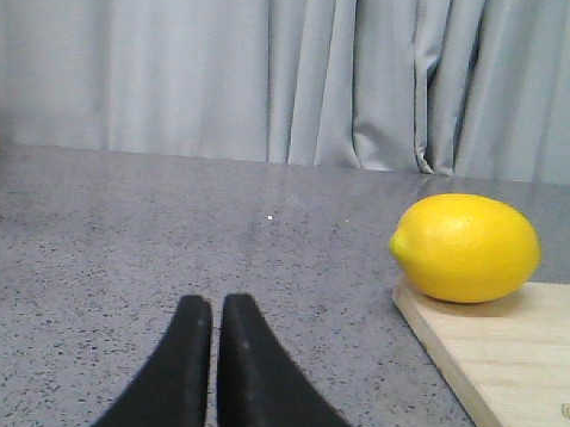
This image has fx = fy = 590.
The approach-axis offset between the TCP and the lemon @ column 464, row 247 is 19.2cm.
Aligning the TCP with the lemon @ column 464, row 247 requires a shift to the right.
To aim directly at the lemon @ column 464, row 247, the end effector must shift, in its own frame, down.
